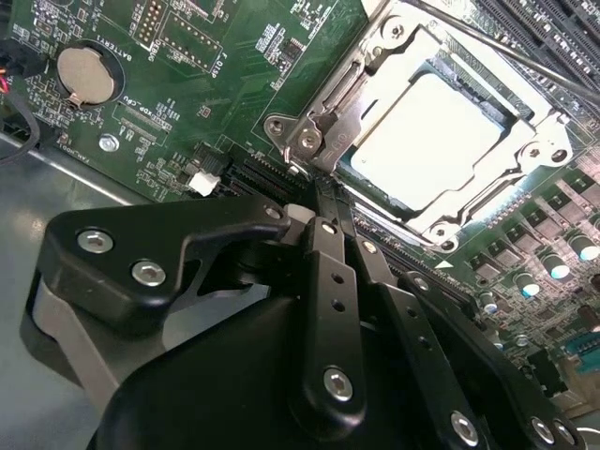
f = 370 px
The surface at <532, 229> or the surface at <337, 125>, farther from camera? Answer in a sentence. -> That would be the surface at <532, 229>.
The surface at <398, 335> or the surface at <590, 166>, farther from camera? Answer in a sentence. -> That would be the surface at <590, 166>.
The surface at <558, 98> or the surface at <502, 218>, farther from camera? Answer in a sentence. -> That would be the surface at <502, 218>.
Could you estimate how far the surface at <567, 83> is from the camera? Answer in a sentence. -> I'd say 12.4 cm.
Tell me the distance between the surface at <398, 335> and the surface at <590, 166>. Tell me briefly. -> About 11.9 cm.
